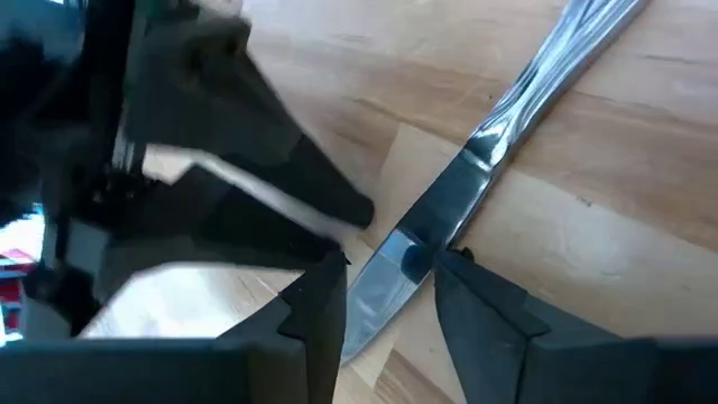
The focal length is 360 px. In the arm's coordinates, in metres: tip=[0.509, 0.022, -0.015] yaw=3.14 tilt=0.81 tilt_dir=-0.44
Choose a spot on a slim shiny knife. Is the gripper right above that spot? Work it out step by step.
Slim shiny knife: pixel (595, 18)
Spot straight below the gripper: (405, 266)
Gap right in the image ≈ 0.049 m
Gap up in the image ≈ 0.063 m
Image right, in the arm's axes = (cos(yaw), sin(yaw)) = (cos(3.14), sin(3.14)) = (-1.000, 0.002)
Image up, in the arm's axes = (-sin(yaw), cos(yaw)) = (-0.002, -1.000)
Move = gap right × image right + gap up × image up = 0.049 × (-1.000, 0.002) + 0.063 × (-0.002, -1.000) = (-0.049, -0.063) m
Target = tip + move = (0.509, 0.022) + (-0.049, -0.063) = (0.460, -0.041) m
Length of the move = √((-0.049)² + (-0.063)²) = 0.080 m
Lined up (within 0.02 m)? 0.080 ≥ 0.02, so no
